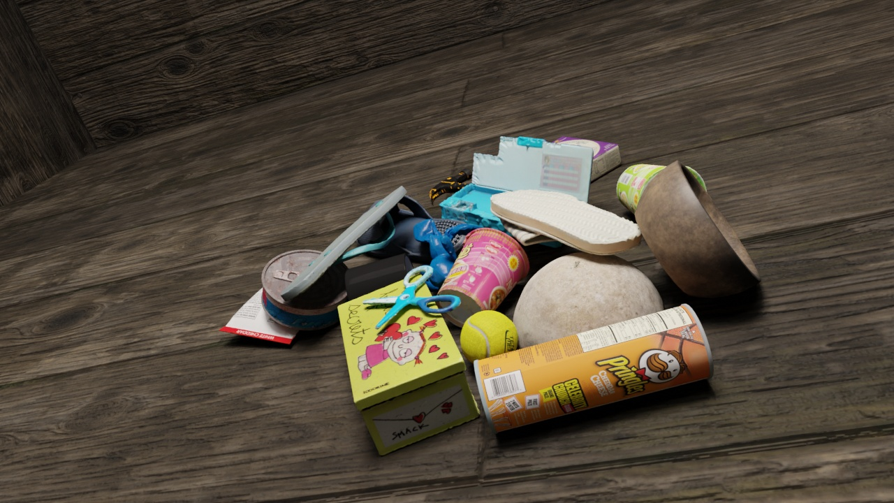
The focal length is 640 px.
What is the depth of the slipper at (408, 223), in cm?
105.1
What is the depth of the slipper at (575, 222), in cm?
83.1
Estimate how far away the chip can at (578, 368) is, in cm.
63.1
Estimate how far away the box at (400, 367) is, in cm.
74.6
